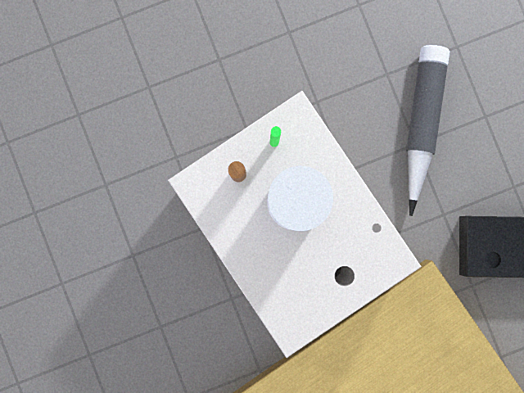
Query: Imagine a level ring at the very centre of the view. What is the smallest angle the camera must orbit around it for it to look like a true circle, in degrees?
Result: 2°
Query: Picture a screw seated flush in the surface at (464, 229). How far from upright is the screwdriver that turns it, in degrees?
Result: 88°
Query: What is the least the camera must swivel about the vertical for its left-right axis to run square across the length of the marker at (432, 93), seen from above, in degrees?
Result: 8°
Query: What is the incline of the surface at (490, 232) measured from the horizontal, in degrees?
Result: 0°
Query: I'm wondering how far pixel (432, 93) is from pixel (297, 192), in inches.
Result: 6 inches
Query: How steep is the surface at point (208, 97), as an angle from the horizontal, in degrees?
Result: 0°
